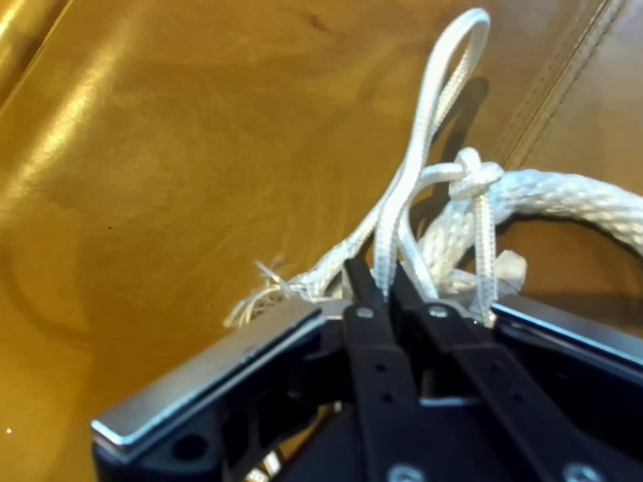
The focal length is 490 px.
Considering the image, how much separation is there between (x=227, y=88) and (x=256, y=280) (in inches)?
3.70

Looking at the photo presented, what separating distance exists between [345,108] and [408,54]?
0.040 metres

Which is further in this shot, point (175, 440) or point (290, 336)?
point (290, 336)

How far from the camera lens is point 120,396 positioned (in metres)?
0.211

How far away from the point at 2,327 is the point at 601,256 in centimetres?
26.6

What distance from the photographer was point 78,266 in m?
0.220

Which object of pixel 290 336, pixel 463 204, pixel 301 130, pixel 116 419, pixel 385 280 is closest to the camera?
pixel 116 419

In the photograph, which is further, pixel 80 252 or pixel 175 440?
pixel 80 252

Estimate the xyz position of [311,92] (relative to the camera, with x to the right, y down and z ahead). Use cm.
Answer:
(-0.5, -7.1, 23.5)

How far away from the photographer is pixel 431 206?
0.222m

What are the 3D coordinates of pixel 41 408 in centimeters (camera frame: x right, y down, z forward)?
(-12.2, 7.4, 20.8)

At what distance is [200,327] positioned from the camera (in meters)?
0.217

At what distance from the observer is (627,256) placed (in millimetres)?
219

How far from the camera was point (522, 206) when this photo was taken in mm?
215

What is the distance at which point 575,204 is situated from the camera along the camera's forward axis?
21.2cm

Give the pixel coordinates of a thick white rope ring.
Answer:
[619, 205]

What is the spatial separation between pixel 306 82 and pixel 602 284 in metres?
0.159

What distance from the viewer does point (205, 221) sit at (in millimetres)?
225
